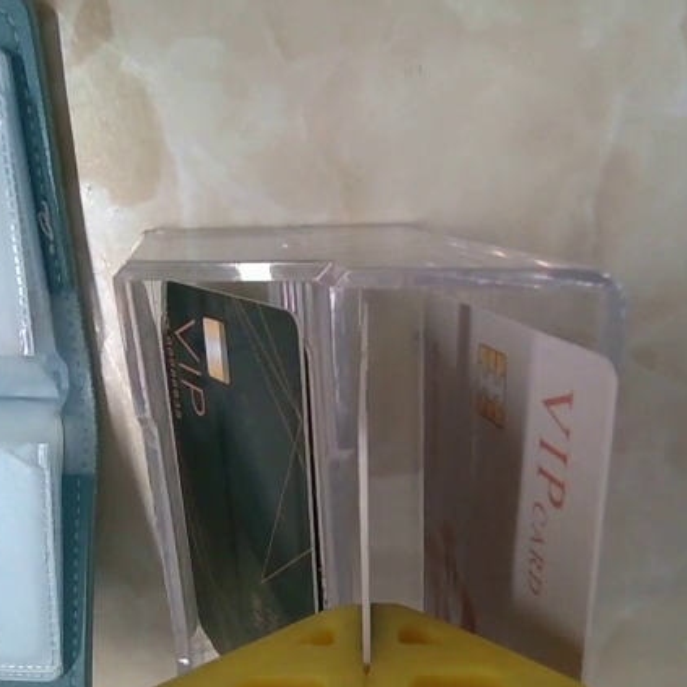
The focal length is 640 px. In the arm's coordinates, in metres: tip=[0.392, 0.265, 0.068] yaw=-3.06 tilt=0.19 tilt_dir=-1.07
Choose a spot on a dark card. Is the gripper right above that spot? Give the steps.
Dark card: at (242, 473)
Going straight down, the gripper lands at: (386, 483)
Gap right in the picture ~ -0.024 m
Gap up in the picture ~ 0.016 m
Picture right, in the arm's axes = (cos(yaw), sin(yaw)) = (cos(-3.06), sin(-3.06)) = (-0.997, -0.082)
Picture up, in the arm's axes = (-sin(yaw), cos(yaw)) = (0.082, -0.997)
Move = gap right * picture right + gap up * picture up = -0.024 * (-0.997, -0.082) + 0.016 * (0.082, -0.997) = (0.025, -0.014) m
New position = tip + move = (0.392, 0.265) + (0.025, -0.014) = (0.417, 0.251) m
Distance to move = sqrt(0.025**2 + (-0.014)**2) = 0.029 m
Lined up (within 0.02 m)? 0.029 >= 0.02, so no
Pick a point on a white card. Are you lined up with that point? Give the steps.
White card: at (544, 486)
Going straight down, the gripper lands at: (386, 483)
Gap right in the picture ~ 0.022 m
Gap up in the picture ~ 0.026 m
Picture right, in the arm's axes = (cos(yaw), sin(yaw)) = (cos(-3.06), sin(-3.06)) = (-0.997, -0.082)
Picture up, in the arm's axes = (-sin(yaw), cos(yaw)) = (0.082, -0.997)
Move = gap right * picture right + gap up * picture up = 0.022 * (-0.997, -0.082) + 0.026 * (0.082, -0.997) = (-0.020, -0.028) m
New position = tip + move = (0.392, 0.265) + (-0.020, -0.028) = (0.372, 0.237) m
Distance to move = sqrt((-0.020)**2 + (-0.028)**2) = 0.034 m
Lined up (within 0.02 m)? 0.034 >= 0.02, so no
